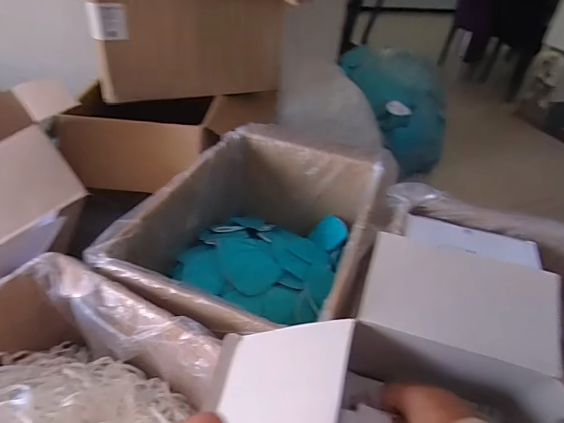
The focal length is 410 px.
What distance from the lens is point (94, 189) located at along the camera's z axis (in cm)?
129.7

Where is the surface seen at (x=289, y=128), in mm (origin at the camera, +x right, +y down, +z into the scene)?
(30, -311, 1520)

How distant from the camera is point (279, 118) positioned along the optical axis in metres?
1.529

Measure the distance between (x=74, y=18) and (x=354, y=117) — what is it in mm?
1140

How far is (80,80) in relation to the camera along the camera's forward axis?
1644mm

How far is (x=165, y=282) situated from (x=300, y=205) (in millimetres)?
574

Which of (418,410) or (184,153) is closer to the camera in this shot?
(418,410)

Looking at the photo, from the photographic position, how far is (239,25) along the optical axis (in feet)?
3.980

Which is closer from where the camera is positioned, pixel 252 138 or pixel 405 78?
pixel 252 138

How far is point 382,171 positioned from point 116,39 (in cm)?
81.9

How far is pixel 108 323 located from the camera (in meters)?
0.661

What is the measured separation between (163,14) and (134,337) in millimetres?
895

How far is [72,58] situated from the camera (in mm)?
1597

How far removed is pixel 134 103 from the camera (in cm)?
128.4

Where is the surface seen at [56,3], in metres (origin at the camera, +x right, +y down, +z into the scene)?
(-0.828, -0.765, 1.496)

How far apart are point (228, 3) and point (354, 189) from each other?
637mm

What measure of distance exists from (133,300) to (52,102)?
71.5 centimetres

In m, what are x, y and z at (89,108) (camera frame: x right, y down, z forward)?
(-0.567, -0.304, 1.201)

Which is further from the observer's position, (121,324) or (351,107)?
(351,107)

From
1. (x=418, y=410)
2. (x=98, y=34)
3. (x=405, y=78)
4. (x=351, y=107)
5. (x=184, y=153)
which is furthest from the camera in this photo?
(x=405, y=78)

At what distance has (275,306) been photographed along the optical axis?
937mm

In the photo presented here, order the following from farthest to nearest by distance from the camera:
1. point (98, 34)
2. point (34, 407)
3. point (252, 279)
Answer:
point (98, 34), point (252, 279), point (34, 407)

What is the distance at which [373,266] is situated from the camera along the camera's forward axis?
393 millimetres
